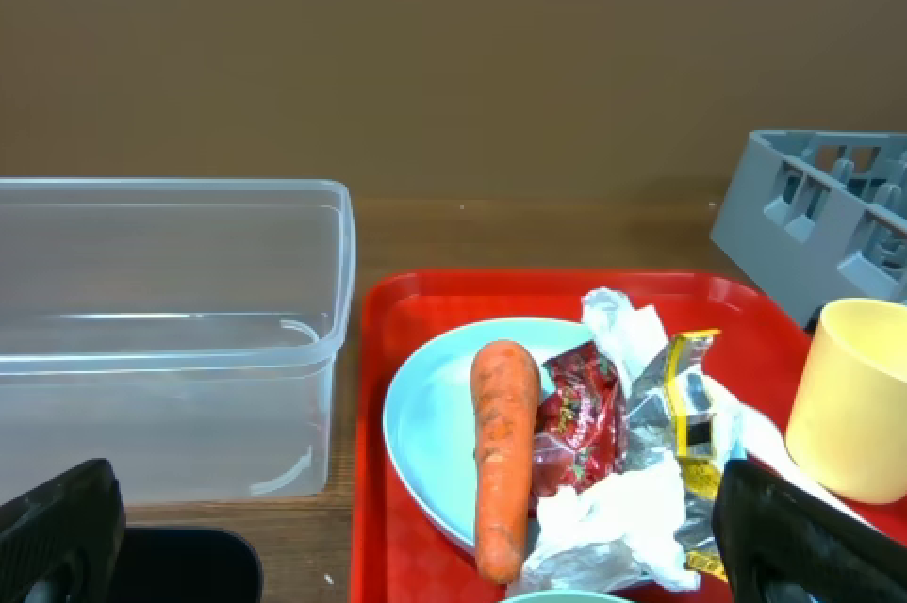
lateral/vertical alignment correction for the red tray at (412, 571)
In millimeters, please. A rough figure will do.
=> 4 mm to the left and 162 mm down
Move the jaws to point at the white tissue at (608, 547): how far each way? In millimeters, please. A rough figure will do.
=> 72 mm to the right and 124 mm down
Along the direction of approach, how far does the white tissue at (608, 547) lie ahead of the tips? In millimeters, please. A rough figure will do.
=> about 93 mm
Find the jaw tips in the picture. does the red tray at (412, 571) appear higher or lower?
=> lower
